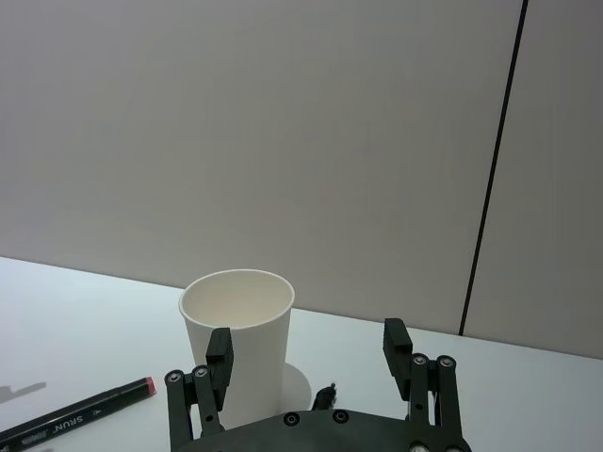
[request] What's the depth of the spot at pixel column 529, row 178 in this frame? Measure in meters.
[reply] Roughly 0.353 meters.
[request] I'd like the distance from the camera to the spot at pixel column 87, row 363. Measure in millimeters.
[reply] I'd say 375 millimeters.
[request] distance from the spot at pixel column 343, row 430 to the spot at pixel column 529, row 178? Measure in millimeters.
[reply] 341 millimeters or so.
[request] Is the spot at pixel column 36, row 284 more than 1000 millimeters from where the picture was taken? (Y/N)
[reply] N
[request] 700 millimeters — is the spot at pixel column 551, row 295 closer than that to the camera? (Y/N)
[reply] Y
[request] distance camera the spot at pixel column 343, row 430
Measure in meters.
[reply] Estimated at 0.104 meters.
